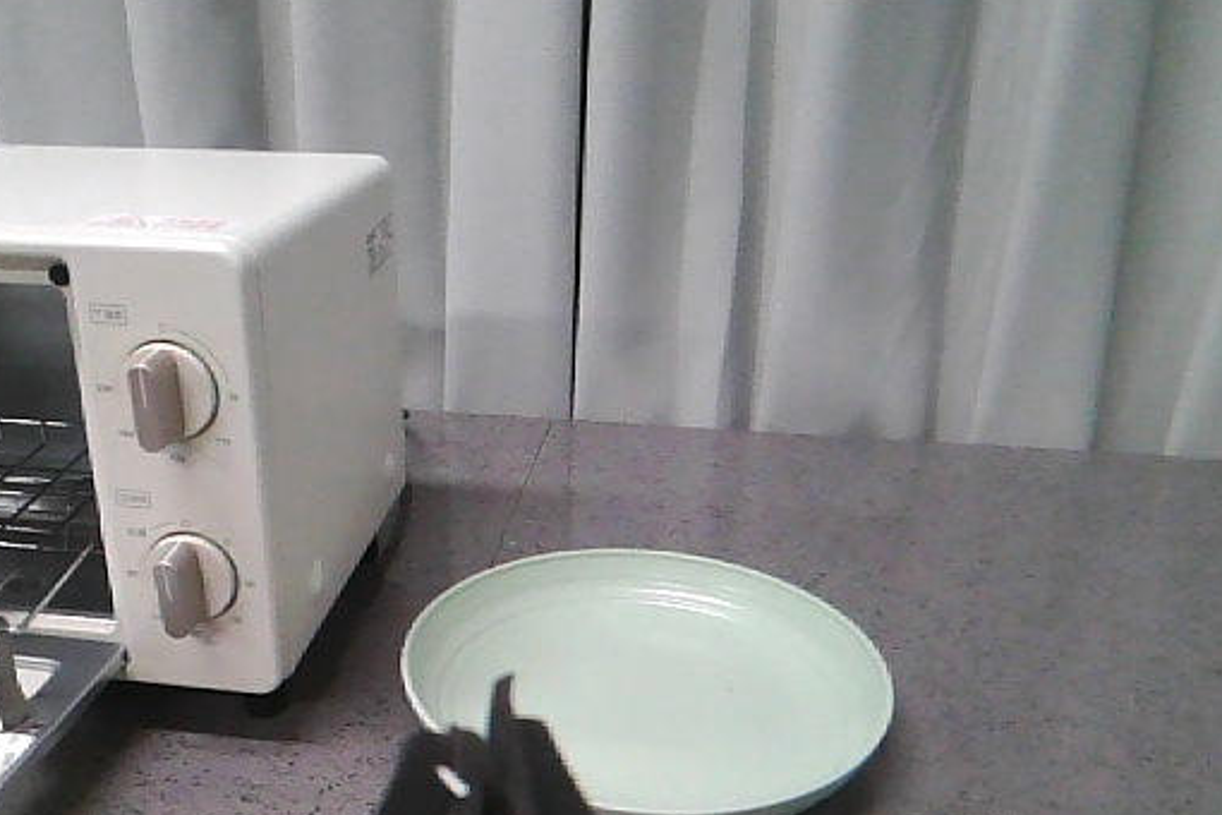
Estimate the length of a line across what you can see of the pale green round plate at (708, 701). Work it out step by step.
Actual span ≈ 18.9 cm
Edges: (408, 692), (892, 692)
Span in pixels = 892 - 408 = 484 px
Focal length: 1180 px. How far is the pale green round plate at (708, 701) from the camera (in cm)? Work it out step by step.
Depth = focal length · actual span / span in pixels = 1180 · 18.9 / 484 = 46.1 cm
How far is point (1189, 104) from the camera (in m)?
0.670
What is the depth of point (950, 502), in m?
0.684
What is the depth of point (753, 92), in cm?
70.5
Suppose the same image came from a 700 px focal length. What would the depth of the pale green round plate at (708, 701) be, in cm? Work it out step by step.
Depth = focal length · actual span / span in pixels = 700 · 18.9 / 484 = 27.3 cm
